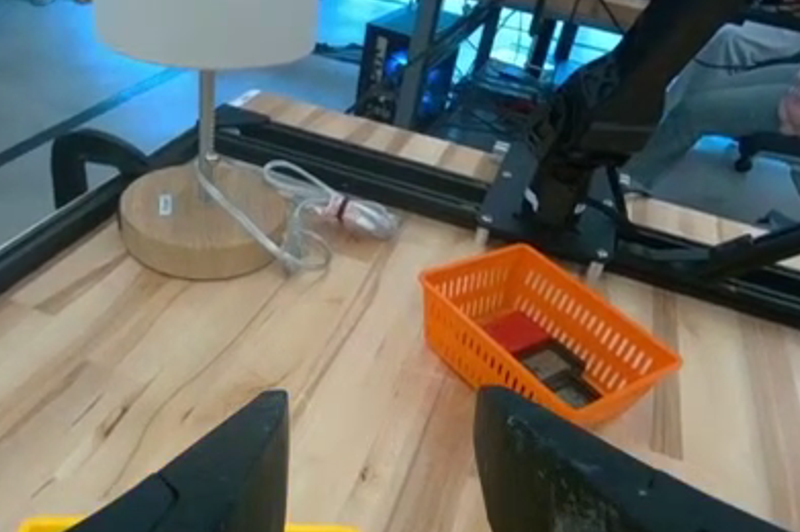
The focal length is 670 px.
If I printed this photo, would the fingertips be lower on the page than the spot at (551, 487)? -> No.
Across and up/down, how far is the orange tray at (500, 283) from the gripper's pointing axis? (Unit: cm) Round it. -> The gripper should go 13 cm right and 11 cm down.
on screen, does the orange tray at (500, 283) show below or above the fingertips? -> The orange tray at (500, 283) appears above the fingertips in the frame.
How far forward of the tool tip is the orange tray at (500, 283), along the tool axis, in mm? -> Still 410 mm.
